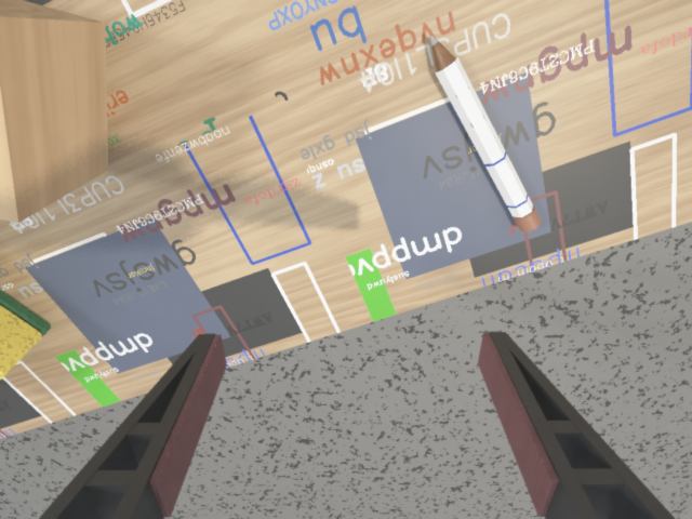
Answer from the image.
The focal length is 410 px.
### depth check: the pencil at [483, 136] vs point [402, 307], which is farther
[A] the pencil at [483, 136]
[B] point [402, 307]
[B] point [402, 307]

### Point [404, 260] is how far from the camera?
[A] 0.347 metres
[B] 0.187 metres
[B] 0.187 metres

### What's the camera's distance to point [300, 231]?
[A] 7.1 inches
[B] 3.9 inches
[A] 7.1 inches

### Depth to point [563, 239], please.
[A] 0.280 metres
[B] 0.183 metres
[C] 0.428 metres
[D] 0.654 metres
[B] 0.183 metres

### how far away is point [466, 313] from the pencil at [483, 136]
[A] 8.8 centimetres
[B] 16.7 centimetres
[A] 8.8 centimetres

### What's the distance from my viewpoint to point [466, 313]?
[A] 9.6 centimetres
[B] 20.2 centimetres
[B] 20.2 centimetres

